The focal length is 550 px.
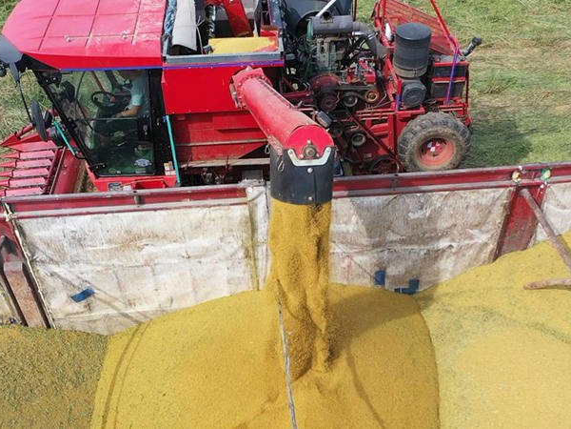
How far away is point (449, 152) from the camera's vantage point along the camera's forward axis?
6139 millimetres

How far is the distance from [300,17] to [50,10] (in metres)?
2.94

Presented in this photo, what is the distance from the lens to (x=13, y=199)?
447 centimetres

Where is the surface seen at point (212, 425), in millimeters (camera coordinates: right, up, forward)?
(-560, -1621, 4208)

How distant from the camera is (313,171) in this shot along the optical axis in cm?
326

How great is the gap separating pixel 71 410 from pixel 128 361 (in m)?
0.60

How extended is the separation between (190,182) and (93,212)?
5.56ft

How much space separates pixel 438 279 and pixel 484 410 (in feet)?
4.82

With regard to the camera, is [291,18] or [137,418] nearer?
[137,418]

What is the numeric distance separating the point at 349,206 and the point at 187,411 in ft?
7.08

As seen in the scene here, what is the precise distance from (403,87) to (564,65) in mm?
5470

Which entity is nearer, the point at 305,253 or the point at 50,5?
the point at 305,253

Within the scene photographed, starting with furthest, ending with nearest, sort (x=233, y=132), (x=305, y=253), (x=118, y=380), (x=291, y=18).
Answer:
(x=291, y=18)
(x=233, y=132)
(x=118, y=380)
(x=305, y=253)

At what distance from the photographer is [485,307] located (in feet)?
16.1

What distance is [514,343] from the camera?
178 inches

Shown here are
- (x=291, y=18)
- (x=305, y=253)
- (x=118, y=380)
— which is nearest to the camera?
(x=305, y=253)

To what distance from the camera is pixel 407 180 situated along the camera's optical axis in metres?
4.72

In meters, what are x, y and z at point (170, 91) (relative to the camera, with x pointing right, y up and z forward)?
(-1.08, 1.16, 5.16)

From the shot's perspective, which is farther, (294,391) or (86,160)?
(86,160)

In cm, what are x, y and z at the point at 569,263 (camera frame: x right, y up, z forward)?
(233, -40, 450)

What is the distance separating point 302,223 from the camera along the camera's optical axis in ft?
12.2

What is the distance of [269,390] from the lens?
4.32 m

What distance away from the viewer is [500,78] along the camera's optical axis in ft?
30.6
